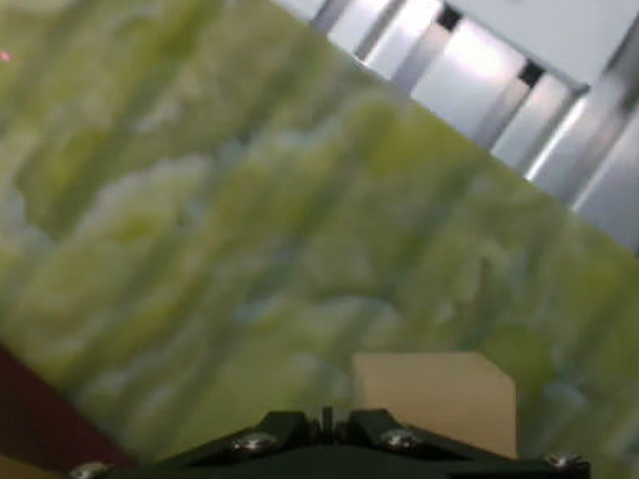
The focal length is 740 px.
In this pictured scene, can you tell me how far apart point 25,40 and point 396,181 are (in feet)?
0.500

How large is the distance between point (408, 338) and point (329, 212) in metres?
0.059

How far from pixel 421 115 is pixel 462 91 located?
0.064 feet

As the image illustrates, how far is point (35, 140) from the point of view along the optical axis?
0.288m

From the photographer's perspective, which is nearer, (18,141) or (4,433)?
(4,433)

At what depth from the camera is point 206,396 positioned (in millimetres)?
293

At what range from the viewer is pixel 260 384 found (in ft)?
0.963

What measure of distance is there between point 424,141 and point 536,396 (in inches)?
4.37

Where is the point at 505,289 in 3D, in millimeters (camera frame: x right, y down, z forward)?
(74, 20, 295)

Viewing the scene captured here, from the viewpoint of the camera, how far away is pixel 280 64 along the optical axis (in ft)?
0.950

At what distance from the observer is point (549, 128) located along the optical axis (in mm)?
295

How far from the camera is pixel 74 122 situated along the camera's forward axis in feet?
0.945

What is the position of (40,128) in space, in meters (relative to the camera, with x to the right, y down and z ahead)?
(-0.107, -0.043, 0.288)

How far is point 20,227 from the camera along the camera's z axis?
0.948 ft

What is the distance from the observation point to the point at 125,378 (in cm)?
29.2

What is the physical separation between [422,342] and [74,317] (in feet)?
0.445

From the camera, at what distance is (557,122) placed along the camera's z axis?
295mm

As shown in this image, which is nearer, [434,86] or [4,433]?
[4,433]

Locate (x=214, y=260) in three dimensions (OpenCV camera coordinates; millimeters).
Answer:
(-41, 8, 292)

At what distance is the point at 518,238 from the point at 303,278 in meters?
0.087
